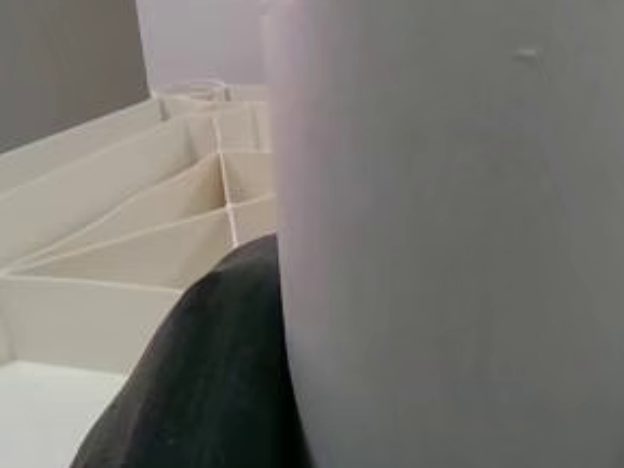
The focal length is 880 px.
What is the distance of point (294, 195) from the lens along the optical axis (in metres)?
0.066

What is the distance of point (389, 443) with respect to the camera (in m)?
0.064

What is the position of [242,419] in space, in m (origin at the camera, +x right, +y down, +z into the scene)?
(-0.005, 0.013, 0.062)

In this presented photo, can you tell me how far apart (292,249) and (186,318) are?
0.010 meters

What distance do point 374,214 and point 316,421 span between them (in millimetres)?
18

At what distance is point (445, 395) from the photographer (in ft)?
0.202

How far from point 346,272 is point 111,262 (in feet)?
0.918

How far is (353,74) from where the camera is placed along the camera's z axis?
0.198 feet

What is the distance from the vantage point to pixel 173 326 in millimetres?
70

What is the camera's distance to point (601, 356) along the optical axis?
0.060 meters

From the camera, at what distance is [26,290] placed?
305 mm

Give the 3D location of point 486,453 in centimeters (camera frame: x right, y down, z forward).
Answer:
(1.2, 1.5, 6.2)

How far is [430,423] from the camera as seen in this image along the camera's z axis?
0.062 m

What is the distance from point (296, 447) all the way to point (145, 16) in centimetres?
75.0

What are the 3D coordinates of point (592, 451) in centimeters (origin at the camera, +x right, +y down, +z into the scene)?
(2.0, 1.6, 6.2)

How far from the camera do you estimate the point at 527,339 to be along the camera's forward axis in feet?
0.195
